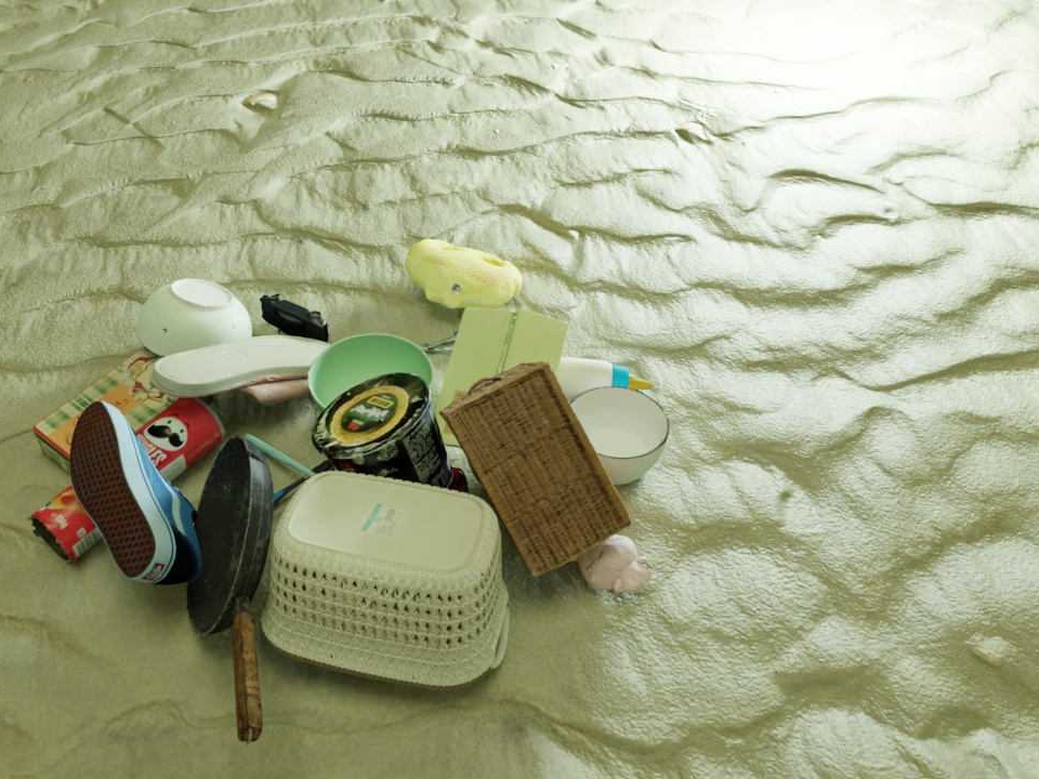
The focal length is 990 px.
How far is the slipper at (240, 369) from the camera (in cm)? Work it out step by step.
Edges: (152, 378), (328, 345)
True size across the view ≈ 22.0 cm
Size in the image = √((328 - 152)² + (378 - 345)²) = 179 px
Depth = focal length × true size / size in the image = 990 × 22.0 / 179 = 121.7 cm
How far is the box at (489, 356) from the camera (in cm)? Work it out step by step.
Edges: (495, 308), (454, 445)
True size across the view ≈ 17.0 cm
Size in the image = √((495 - 454)² + (445 - 308)²) = 143 px
Depth = focal length × true size / size in the image = 990 × 17.0 / 143 = 117.7 cm
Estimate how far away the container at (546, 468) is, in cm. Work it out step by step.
Edges: (487, 377), (583, 554)
True size across the view ≈ 20.6 cm
Size in the image = √((583 - 487)² + (554 - 377)²) = 201 px
Depth = focal length × true size / size in the image = 990 × 20.6 / 201 = 101.5 cm
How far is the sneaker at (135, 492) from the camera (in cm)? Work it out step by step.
Edges: (77, 420), (195, 578)
True size across the view ≈ 21.0 cm
Size in the image = √((195 - 77)² + (578 - 420)²) = 197 px
Depth = focal length × true size / size in the image = 990 × 21.0 / 197 = 105.5 cm
